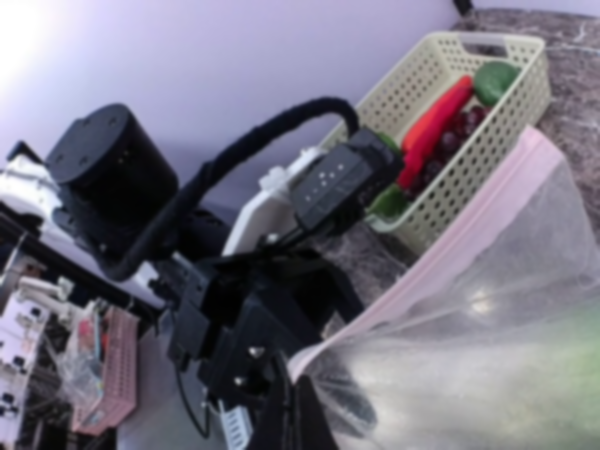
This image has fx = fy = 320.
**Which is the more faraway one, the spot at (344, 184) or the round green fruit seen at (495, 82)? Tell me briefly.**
The round green fruit seen at (495, 82) is further.

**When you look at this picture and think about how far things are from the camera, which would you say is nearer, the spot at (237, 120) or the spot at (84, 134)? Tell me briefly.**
The spot at (84, 134) is nearer the lens.

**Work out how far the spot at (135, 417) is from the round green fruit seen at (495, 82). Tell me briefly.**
approx 82.4cm

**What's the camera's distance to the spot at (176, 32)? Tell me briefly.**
Estimated at 44.4cm.

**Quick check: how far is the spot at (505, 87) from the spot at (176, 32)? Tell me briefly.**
My estimate is 48.8cm.

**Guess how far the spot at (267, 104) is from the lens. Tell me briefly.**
Looks like 54.8cm.

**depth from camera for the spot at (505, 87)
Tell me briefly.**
Maybe 28.3cm.

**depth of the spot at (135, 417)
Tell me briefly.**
Estimated at 53.0cm.

